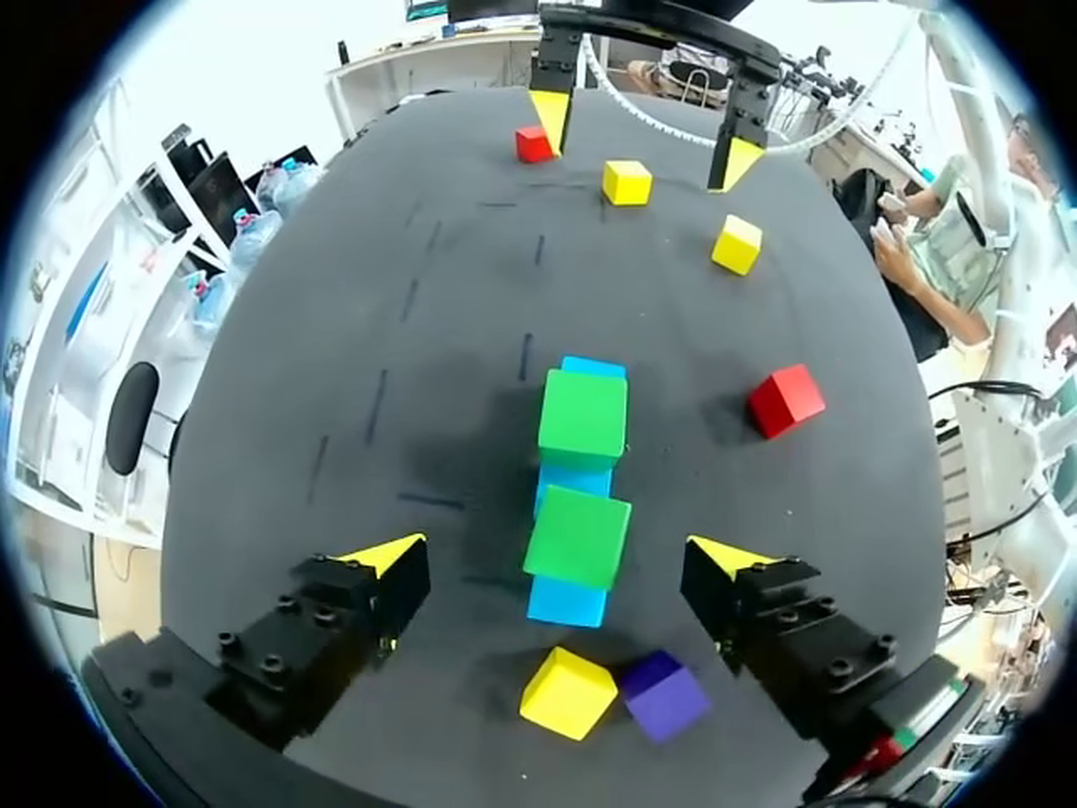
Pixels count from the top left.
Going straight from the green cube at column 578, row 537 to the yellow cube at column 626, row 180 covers 26 cm.
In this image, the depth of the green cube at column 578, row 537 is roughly 11 cm.
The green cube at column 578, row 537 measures 3 cm across.
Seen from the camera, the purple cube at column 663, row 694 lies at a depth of 11 cm.
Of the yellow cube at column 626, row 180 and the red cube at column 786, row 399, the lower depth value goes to the red cube.
